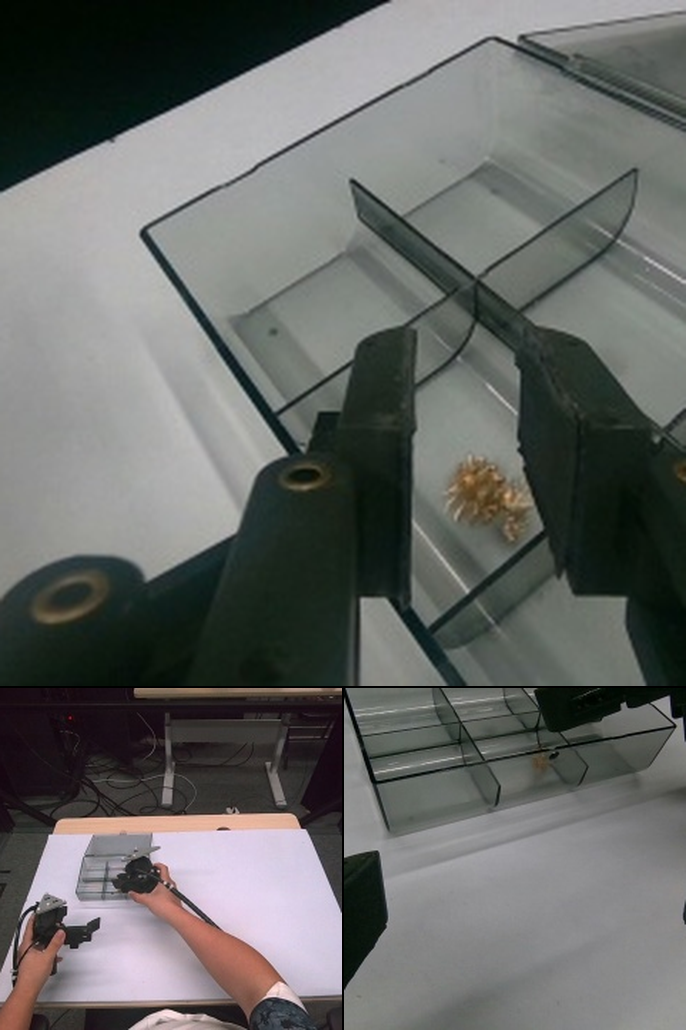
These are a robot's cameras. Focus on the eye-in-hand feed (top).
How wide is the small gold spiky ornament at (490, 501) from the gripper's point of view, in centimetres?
I'd put it at 1.2cm.

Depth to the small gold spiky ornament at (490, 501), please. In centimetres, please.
It's 14.3cm away.

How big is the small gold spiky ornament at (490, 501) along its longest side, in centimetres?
Roughly 2.0cm.

